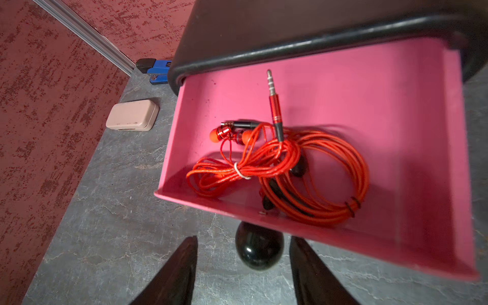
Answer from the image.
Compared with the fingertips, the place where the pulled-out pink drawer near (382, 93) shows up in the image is higher.
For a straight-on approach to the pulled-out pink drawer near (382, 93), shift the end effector 9cm right and 7cm up.
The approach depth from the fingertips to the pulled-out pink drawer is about 5cm.
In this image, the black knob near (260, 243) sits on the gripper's right.
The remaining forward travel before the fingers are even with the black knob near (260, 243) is 1cm.
